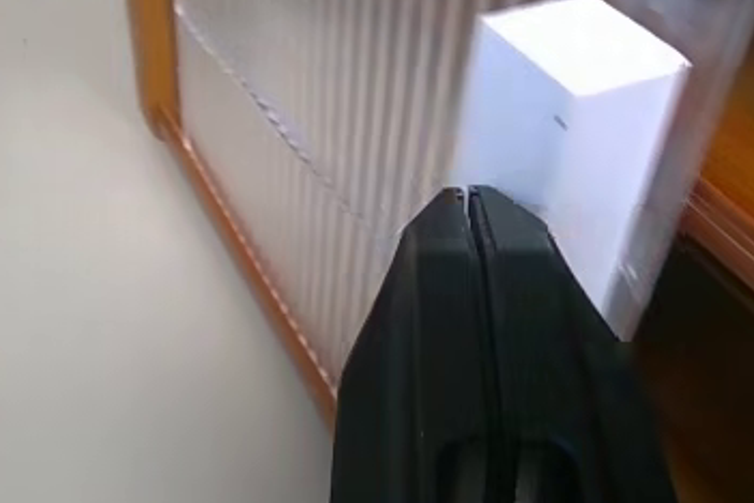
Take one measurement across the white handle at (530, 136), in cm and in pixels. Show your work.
Actual size ≈ 2.5 cm
Edges: (460, 116), (654, 173)
Size in pixels = √((654 - 460)² + (173 - 116)²) = 202 px
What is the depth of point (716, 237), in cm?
13.1
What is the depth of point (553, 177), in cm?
9.6
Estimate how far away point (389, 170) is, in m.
0.157
